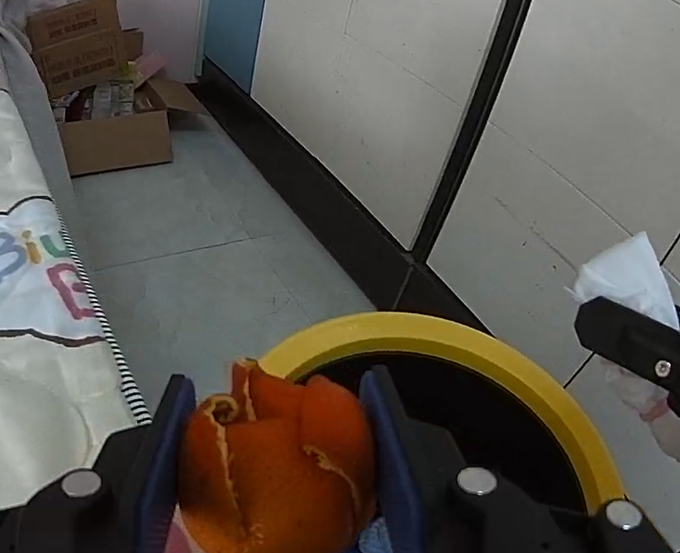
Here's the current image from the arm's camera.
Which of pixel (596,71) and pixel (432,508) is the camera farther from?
Pixel (596,71) is more distant.

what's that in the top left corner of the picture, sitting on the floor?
those are cardboard boxes, with an open one at the bottom full of stuff.

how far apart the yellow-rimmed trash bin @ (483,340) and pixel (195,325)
They're about 0.751m apart.

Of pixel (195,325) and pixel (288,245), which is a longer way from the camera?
Looks like pixel (288,245).

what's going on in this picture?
a gripper is holding some orange peel over a bin with a yellow rim, with a quilted cover on the left, cardboard boxes in the back and another gripper holding a white tissue on the right.

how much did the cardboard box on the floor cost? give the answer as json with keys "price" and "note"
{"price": null, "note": "can't tell the price from the photo"}

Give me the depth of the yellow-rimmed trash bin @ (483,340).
About 0.362m.

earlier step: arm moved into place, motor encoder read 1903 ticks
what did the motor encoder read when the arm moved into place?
it read 1903 ticks.

